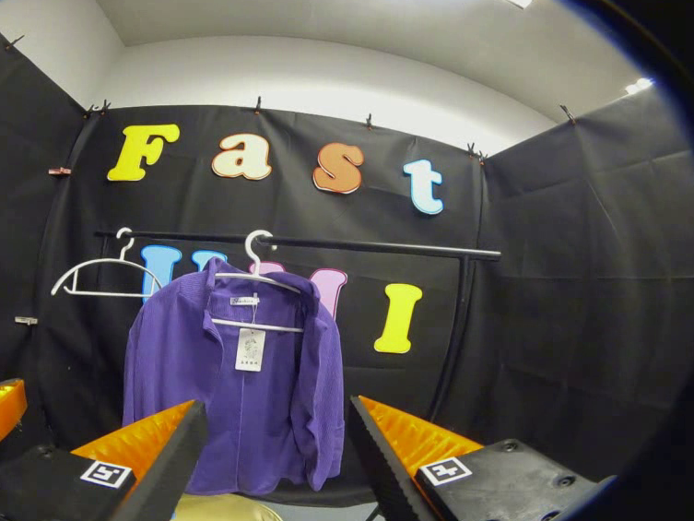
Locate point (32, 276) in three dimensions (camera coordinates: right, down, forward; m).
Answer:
(-1.151, 0.057, 0.625)

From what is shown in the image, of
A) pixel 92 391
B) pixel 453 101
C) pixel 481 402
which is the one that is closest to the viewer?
pixel 92 391

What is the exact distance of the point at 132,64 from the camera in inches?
37.03

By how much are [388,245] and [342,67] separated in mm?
1633

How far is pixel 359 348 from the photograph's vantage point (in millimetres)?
1078

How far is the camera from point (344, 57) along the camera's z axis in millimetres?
1502

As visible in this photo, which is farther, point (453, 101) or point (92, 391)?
point (453, 101)

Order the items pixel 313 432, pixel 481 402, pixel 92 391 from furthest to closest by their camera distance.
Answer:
pixel 481 402 → pixel 92 391 → pixel 313 432

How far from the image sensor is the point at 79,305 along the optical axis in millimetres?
739

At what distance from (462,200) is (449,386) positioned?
94.8 cm

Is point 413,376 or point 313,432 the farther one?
point 413,376

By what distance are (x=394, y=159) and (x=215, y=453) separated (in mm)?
1318

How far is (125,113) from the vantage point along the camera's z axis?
872mm

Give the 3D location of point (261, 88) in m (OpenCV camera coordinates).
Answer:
(-0.379, -1.017, 1.246)

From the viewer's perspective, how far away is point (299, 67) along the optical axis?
1358 mm

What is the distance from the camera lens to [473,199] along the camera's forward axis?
131.0 centimetres

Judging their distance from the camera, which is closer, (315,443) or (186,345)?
(186,345)

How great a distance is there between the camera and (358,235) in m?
1.116

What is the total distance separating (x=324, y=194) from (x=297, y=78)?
88.9cm

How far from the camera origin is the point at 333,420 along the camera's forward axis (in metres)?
0.558

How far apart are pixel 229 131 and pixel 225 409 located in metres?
1.120

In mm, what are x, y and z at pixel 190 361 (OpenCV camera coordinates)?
(-252, 195, 412)

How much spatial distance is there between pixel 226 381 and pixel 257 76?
62.78 inches
